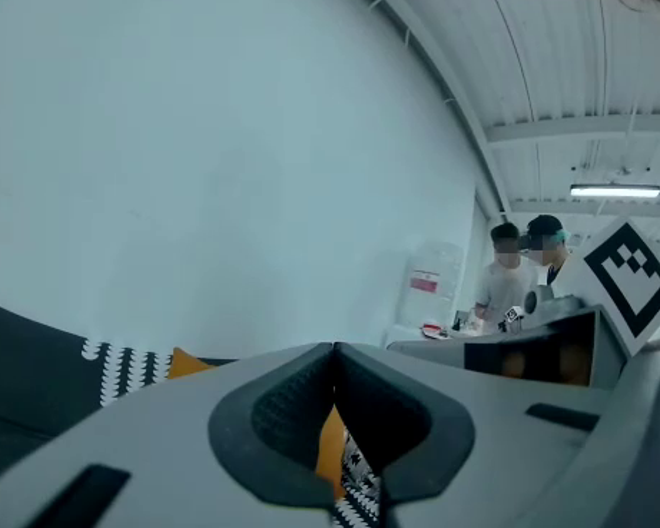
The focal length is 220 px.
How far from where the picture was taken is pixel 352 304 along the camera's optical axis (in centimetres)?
107.1

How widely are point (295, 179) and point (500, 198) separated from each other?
362.1 cm

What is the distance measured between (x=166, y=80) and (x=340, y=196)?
79.0cm

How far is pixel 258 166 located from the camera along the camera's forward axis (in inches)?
27.23

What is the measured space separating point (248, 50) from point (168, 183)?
58.5 centimetres

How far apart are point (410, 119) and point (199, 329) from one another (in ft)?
5.340

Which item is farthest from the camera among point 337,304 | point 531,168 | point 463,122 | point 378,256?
point 531,168

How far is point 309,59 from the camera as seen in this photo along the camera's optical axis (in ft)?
2.343

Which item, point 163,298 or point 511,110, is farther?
point 511,110

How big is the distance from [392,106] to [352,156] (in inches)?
21.33

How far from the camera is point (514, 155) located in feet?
6.601

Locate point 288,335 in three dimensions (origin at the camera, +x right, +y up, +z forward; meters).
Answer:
(-0.168, -0.292, 0.861)

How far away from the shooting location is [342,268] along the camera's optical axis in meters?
1.001

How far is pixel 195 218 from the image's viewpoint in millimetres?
597

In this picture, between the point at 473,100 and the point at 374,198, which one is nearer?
the point at 374,198

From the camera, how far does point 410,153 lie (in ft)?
4.077

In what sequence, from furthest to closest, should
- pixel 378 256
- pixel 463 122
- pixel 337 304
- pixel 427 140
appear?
1. pixel 463 122
2. pixel 427 140
3. pixel 378 256
4. pixel 337 304

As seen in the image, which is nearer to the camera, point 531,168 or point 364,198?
point 364,198

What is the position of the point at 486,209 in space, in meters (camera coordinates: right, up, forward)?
(2.572, 0.849, 3.020)

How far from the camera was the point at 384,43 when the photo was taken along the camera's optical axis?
97.7cm

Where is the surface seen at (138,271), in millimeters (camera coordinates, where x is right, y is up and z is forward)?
(-552, -33, 512)

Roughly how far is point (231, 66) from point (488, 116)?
2447 mm

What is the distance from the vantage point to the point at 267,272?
2.538ft
